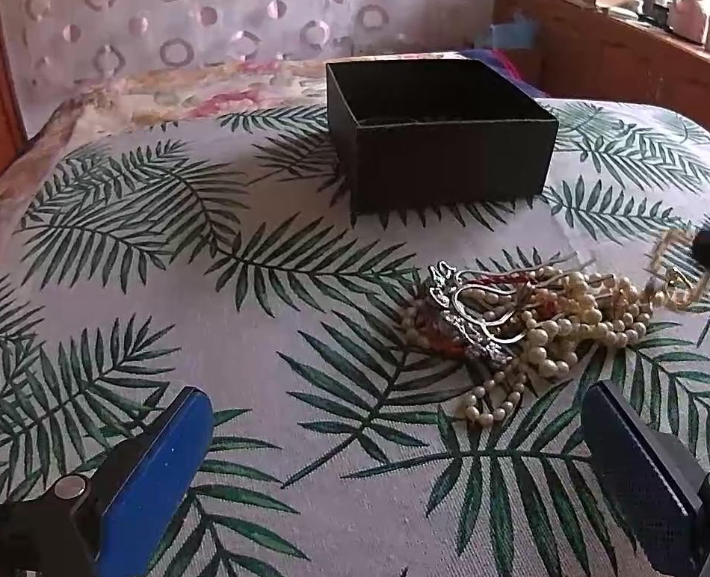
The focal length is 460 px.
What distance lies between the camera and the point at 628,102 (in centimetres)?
135.7

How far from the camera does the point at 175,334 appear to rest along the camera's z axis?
0.672ft

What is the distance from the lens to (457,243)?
9.90 inches

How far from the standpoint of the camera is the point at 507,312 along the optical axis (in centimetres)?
20.6

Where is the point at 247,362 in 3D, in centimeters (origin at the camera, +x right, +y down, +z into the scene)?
(-4.7, 3.2, 19.5)

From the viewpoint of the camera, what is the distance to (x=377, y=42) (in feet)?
6.53

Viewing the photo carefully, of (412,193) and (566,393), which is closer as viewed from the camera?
(566,393)

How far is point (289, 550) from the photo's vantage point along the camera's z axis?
13.7cm

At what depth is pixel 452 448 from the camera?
164mm

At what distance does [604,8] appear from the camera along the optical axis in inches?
53.70

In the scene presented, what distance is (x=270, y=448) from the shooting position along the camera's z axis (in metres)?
0.17

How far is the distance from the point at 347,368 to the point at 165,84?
134.2 centimetres

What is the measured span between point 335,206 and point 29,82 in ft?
7.32

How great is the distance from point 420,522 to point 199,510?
78 mm

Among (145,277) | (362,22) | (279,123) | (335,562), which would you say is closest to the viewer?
(335,562)

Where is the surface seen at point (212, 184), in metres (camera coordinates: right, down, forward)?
(-0.098, -0.069, 0.298)

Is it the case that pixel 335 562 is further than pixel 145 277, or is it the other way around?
pixel 145 277

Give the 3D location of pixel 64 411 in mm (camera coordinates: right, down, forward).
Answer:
(-131, 56, 171)

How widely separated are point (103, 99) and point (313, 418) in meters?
1.30

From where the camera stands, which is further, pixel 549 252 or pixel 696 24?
pixel 696 24

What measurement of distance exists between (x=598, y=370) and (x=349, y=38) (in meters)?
2.15

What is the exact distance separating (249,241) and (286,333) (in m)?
0.07

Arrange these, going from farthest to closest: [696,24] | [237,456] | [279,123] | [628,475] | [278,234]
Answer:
[696,24]
[279,123]
[278,234]
[237,456]
[628,475]
